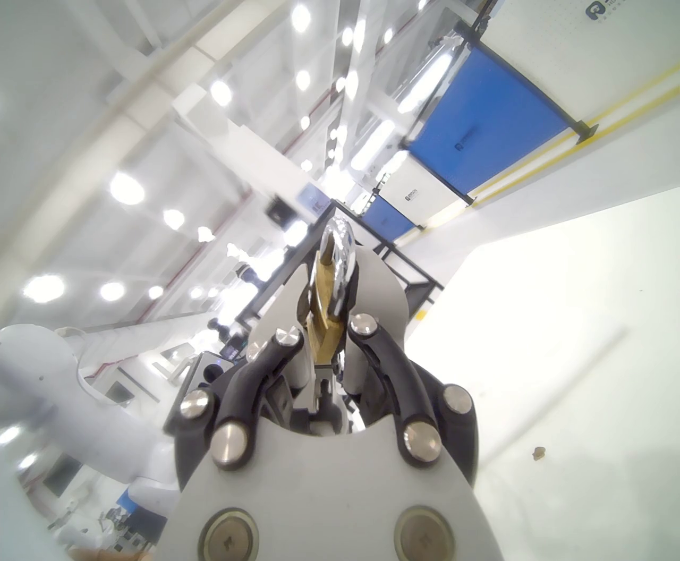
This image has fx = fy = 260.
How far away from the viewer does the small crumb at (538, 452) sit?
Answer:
about 0.226m
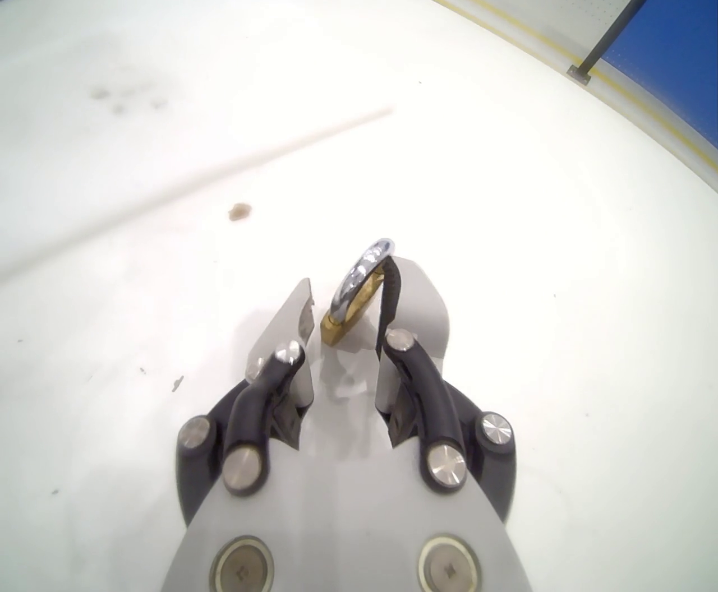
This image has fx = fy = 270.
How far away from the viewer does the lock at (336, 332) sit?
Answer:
about 0.133m
